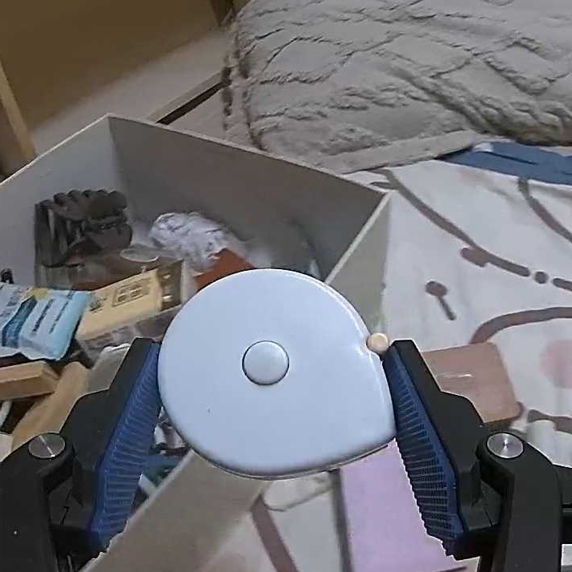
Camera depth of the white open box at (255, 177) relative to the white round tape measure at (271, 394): farther.
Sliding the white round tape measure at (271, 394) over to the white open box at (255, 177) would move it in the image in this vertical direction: up.
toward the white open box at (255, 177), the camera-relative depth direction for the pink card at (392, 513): farther
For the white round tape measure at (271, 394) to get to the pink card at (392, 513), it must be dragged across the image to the right.
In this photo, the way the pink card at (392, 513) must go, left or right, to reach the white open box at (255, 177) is left.
